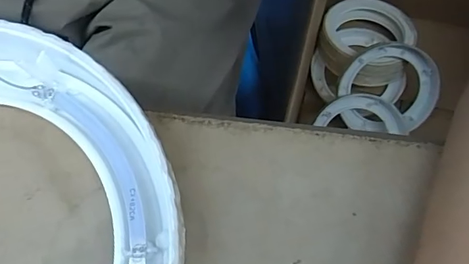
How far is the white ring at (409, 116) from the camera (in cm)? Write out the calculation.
Edges: (353, 61), (436, 103)
Physical span: about 20.0 cm
Apparent span = sqrt((436 - 353)^2 + (103 - 61)^2) = 93 px
Focal length: about 420 px
Distance from the camera = focal length * physical span / apparent span = 420 * 20.0 / 93 = 90.3 cm
